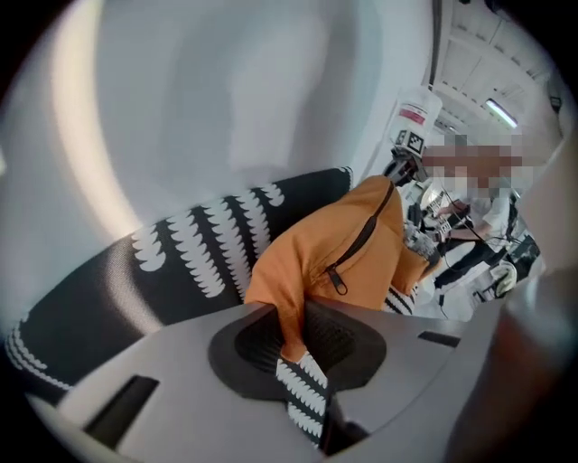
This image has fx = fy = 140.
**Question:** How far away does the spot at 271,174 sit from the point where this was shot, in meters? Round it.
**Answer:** 0.32 meters.

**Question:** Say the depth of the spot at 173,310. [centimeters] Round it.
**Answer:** 19 centimeters.

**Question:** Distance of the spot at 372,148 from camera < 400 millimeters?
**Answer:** No.

